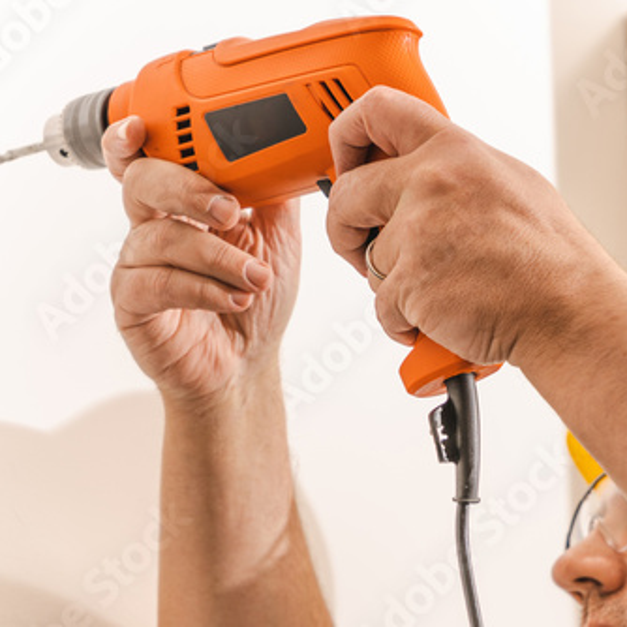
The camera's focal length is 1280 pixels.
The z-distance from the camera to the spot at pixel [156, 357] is 82.0 centimetres.
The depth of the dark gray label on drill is 72.4 centimetres.
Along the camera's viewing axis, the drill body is 72.2 centimetres out.
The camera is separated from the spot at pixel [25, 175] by 81.0 centimetres.
